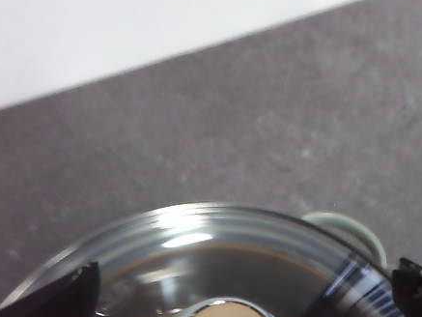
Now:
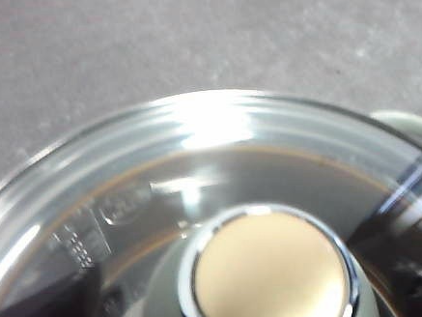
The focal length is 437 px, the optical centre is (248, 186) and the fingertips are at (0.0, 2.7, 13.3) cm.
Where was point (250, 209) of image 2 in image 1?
[213, 302]
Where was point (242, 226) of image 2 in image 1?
[208, 314]
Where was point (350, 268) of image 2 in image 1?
out of view
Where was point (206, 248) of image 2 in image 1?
out of view
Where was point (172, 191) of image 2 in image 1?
[153, 286]
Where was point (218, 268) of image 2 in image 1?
out of view
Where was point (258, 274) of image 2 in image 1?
out of view
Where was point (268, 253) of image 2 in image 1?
out of view
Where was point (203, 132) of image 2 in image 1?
[178, 238]
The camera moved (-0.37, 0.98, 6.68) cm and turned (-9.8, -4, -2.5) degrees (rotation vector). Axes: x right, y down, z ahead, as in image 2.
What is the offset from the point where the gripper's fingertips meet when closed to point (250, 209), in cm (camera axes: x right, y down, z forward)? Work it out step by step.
Same point in image 1: (213, 302)
Lens distortion: small
Without the rotation = (213, 302) rotated by (9.8, 4, 2.5) degrees = (241, 224)
Disparity in y = 224 − 209 = 15 px
Pixels from centre = 224 − 186 = 38 px
Depth = (focal length × move down − pixels from centre × move ahead) / disparity = (437 × 0.98 − 38 × 6.68) / 15 = (428.26 − 253.84) / 15 = 174.42 / 15 = 11.6 cm
Right of the camera = (x − centre x) × depth / focal length = (250 − 248) × 11.6 / 437 = 0.1 cm
Down from the camera = (y − centre y) × depth / focal length = (209 − 186) × 11.6 / 437 = 0.6 cm
Offset = (right, down, depth) − fingertips = (0.1, 0.6, 11.6) − (0.0, 2.7, 13.3) = (0.1, -2.1, -1.7) cm
Between the fingers? no
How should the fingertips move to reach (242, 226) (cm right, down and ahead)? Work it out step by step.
Same point in image 1: (208, 314)
Lens distortion: small
Without the rotation = (208, 314) rotated by (9.8, 4, 2.5) degrees = (236, 235)
Disparity in y = 235 − 226 = 9 px, too small to triangulate
Depth by eye ≈ 12.1 cm
Right of the camera = (x − centre x) × depth / focal length = (242 − 248) × 12.1 / 437 = -0.2 cm
Down from the camera = (y − centre y) × depth / focal length = (226 − 186) × 12.1 / 437 = 1.1 cm
Offset = (right, down, depth) − fingertips = (-0.2, 1.1, 12.1) − (0.0, 2.7, 13.3) = (-0.2, -1.6, -1.2) cm
Between the fingers? no
